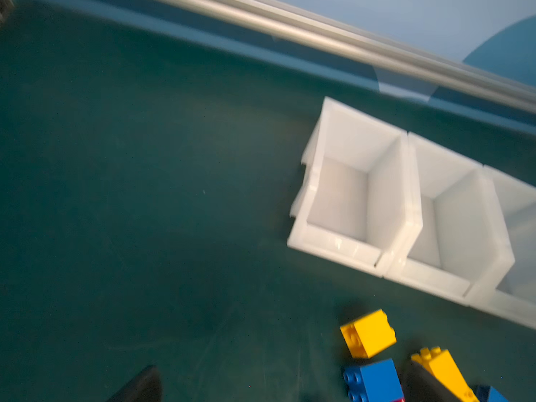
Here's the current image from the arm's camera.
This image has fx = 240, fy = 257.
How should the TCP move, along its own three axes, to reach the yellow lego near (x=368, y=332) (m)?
0.087 m to the right, 0.117 m down, 0.107 m forward
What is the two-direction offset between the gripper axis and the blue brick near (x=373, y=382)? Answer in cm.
8.4 cm to the right, 13.8 cm down
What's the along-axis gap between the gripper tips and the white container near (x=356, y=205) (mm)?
About 260 mm
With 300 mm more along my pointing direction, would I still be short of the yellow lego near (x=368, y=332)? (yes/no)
No
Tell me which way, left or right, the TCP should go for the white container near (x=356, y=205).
Right
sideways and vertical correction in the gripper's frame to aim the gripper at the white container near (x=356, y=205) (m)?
0.107 m to the right, 0.053 m down
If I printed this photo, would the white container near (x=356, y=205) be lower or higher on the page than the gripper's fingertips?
Higher
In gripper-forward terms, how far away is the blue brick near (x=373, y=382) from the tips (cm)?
About 7.4 cm
